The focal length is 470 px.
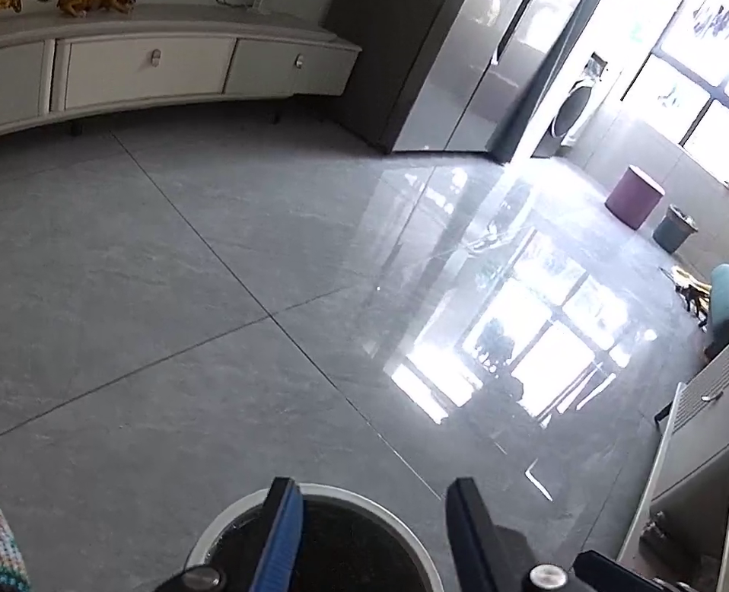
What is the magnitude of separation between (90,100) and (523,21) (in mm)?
1706

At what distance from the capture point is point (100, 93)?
1130 mm

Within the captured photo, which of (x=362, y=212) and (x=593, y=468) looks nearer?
(x=593, y=468)

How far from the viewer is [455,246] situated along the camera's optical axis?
150.0cm

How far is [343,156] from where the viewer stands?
171.6 cm

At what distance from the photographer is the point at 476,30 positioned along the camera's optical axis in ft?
5.230

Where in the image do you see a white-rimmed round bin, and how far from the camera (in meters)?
(431, 589), 0.380 meters

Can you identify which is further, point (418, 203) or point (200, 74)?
point (418, 203)

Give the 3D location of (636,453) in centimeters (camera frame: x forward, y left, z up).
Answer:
(108.5, -75.9, -41.1)

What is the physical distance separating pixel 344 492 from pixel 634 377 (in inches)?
52.07

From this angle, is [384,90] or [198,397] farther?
[384,90]

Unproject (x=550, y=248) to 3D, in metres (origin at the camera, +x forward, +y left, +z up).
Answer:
(1.848, -0.773, 0.217)

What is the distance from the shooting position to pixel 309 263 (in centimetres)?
114.2

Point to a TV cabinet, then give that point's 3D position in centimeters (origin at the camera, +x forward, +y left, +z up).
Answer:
(75,76), at (103.0, 80.1, 65.2)

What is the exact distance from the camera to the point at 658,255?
105.75 inches

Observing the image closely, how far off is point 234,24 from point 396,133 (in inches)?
30.23

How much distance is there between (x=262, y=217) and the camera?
122.0cm

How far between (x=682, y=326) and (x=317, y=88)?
200.9cm

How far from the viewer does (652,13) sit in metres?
2.528
